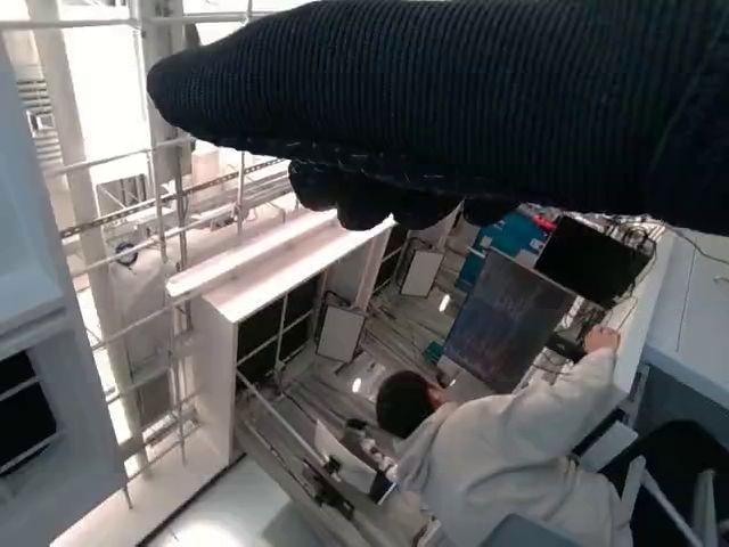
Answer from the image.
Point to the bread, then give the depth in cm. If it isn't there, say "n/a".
n/a
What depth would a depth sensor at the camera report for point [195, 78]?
About 8.2 cm from the camera.
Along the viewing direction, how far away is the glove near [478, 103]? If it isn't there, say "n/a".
Its depth is about 6.2 cm.
